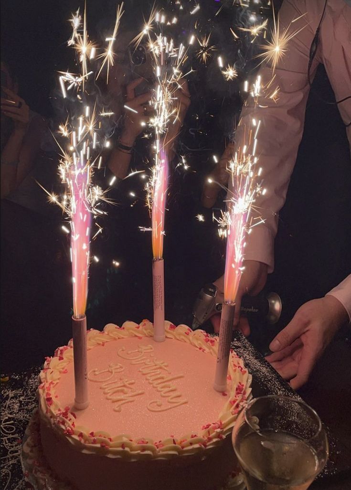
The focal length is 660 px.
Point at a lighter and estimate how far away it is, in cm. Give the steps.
Position in the image: (247, 305)
Edges: (193, 304), (281, 306)
Size in the image = √((281 − 193)² + (306 − 304)²) = 88 px
Physical size ≈ 12.5 cm
Depth = focal length × physical size / size in the image = 660 × 12.5 / 88 = 93.8 cm
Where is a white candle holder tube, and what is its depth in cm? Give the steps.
Position in the image: (79, 362)
Edges: (79, 318), (81, 409)
Size in the image = √((81 − 79)² + (409 − 318)²) = 91 px
Physical size ≈ 9.4 cm
Depth = focal length × physical size / size in the image = 660 × 9.4 / 91 = 68.2 cm
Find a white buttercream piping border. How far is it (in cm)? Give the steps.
Position in the image: (141, 443)
Edges: (39, 400), (250, 396)
Size in the image = √((250 − 39)² + (400 − 396)²) = 211 px
Physical size ≈ 21.9 cm
Depth = focal length × physical size / size in the image = 660 × 21.9 / 211 = 68.5 cm
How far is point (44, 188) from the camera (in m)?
0.826
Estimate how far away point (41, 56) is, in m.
0.766
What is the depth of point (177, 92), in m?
0.843
